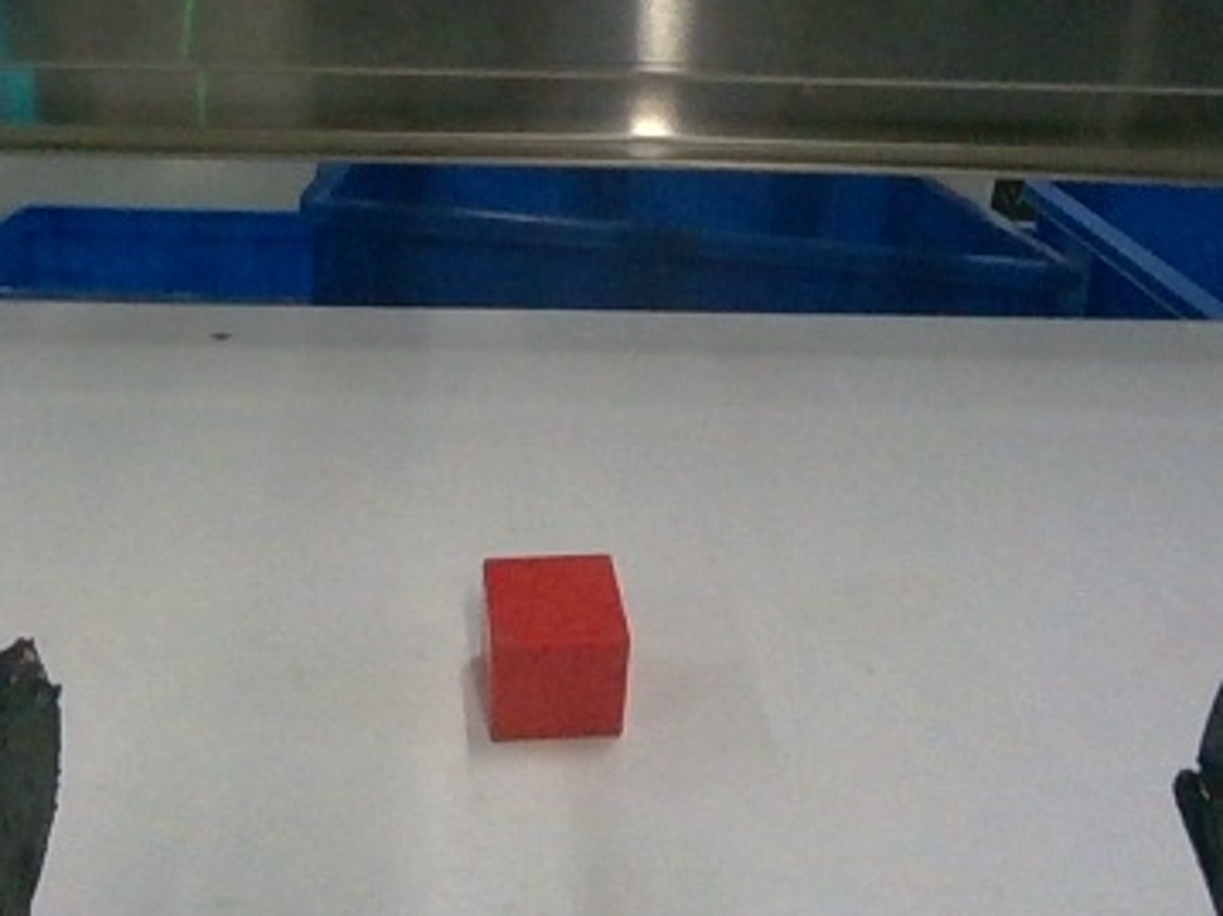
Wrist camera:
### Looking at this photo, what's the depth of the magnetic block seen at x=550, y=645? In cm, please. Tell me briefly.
The magnetic block seen at x=550, y=645 has a depth from the camera of 34.9 centimetres.

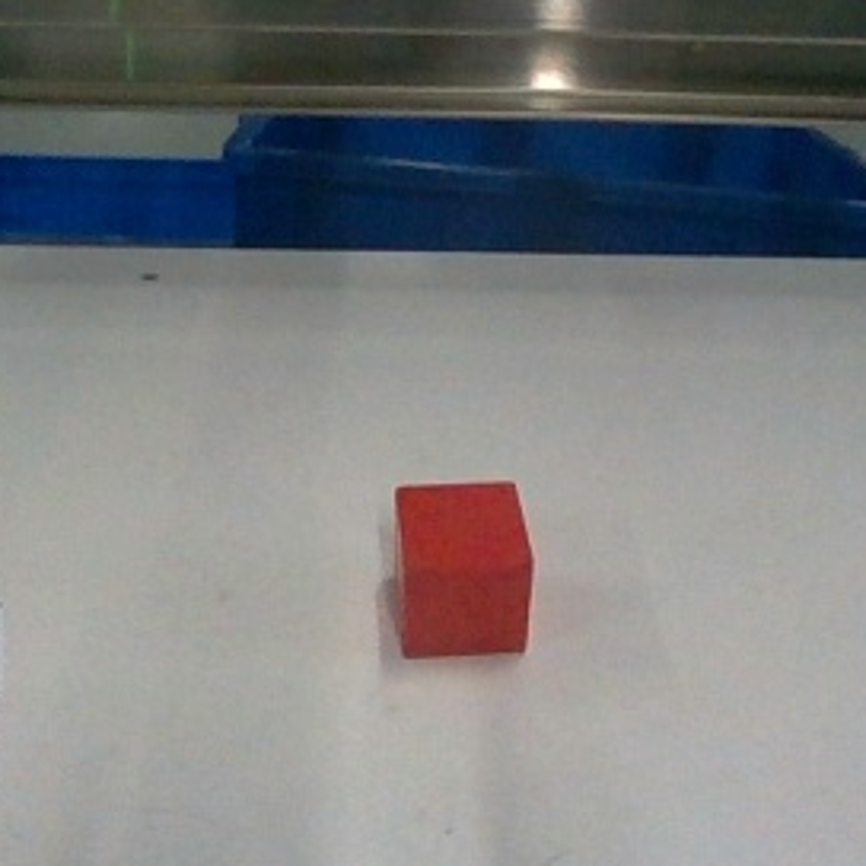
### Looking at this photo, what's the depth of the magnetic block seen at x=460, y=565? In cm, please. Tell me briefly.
The magnetic block seen at x=460, y=565 has a depth from the camera of 34.8 centimetres.

